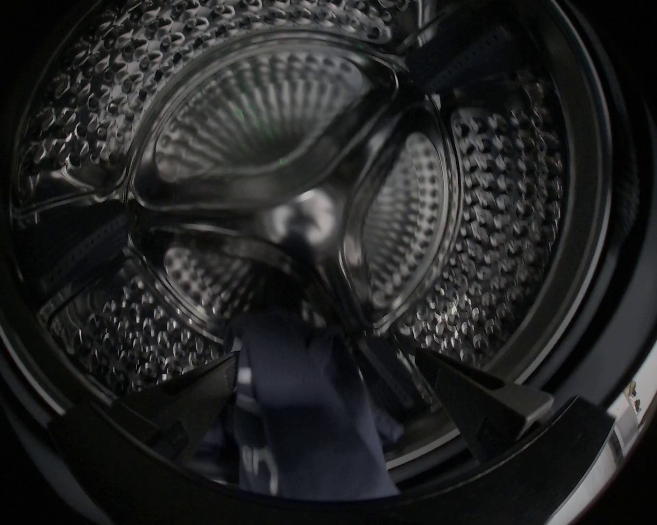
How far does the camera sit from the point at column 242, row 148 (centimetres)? 16.5 cm
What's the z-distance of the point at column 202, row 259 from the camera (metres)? 0.214 m
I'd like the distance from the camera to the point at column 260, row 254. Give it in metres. 0.221 m
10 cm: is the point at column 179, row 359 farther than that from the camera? yes
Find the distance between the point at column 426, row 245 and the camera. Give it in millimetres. 296 mm
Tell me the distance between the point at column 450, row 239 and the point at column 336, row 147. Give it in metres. 0.244 m
